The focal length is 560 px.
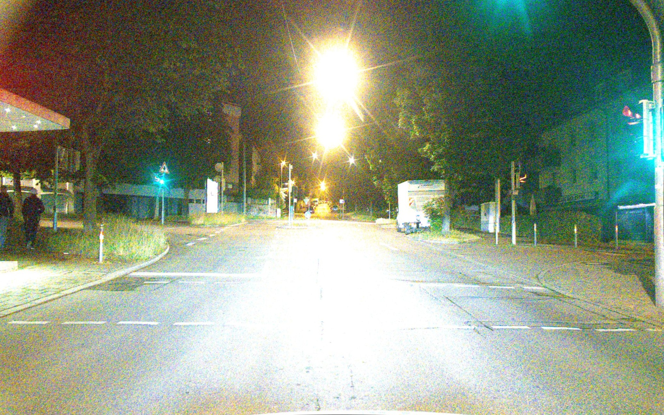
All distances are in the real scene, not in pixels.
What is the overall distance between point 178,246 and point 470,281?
38.7ft

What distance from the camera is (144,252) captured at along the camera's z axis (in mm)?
14924

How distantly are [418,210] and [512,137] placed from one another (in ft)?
22.5

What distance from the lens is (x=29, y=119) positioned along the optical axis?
10.8 meters

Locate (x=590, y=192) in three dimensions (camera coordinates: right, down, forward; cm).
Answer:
(1753, -77, 3863)

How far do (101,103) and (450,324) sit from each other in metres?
13.5

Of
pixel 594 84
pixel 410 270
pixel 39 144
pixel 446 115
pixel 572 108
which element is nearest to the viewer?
pixel 410 270

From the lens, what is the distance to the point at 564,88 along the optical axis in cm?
2774

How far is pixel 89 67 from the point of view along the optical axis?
49.4ft

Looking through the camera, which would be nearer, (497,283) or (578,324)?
(578,324)

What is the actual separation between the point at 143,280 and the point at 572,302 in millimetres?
8324

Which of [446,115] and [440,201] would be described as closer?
[446,115]

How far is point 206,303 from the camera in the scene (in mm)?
8901

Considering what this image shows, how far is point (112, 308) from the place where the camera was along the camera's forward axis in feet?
28.1

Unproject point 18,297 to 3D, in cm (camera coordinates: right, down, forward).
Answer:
(-513, 143, 897)

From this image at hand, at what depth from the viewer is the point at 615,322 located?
7847 millimetres

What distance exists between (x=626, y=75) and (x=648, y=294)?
30688 millimetres

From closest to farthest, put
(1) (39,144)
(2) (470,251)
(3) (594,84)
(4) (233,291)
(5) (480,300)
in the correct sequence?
(5) (480,300)
(4) (233,291)
(2) (470,251)
(1) (39,144)
(3) (594,84)

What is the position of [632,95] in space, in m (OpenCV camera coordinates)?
(17.95, -6.30, 34.04)

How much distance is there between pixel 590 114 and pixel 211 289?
35941mm

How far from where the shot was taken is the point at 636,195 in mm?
32826

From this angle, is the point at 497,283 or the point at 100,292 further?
the point at 497,283

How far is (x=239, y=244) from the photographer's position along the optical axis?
865 inches
